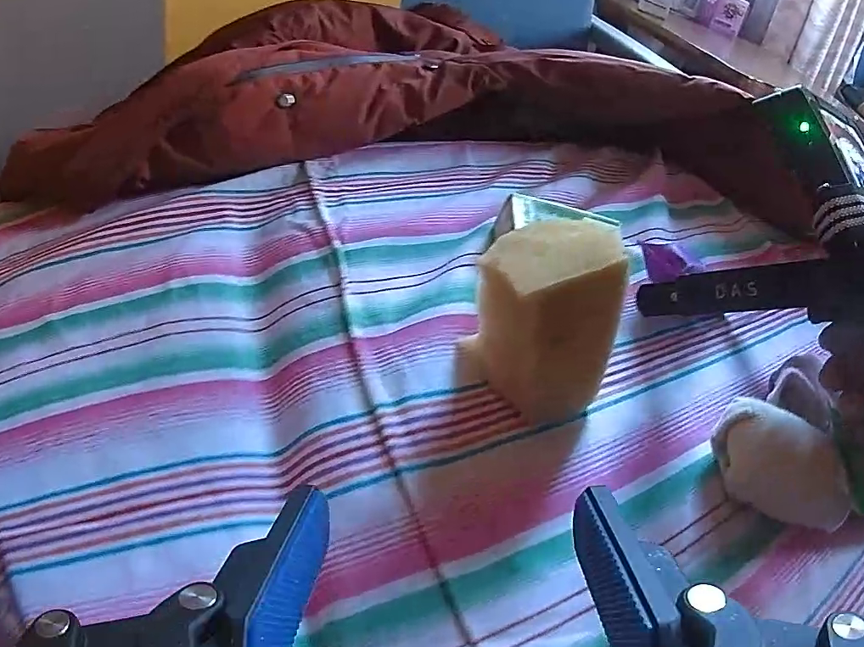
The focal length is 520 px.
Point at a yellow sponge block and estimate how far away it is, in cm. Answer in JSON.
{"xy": [552, 322], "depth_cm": 19.0}
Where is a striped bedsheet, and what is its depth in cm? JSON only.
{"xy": [165, 305], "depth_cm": 23.8}
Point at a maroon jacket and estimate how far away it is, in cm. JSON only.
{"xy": [310, 102], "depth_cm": 29.9}
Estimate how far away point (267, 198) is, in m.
0.307
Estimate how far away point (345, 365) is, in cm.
23.2
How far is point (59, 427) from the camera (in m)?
0.185
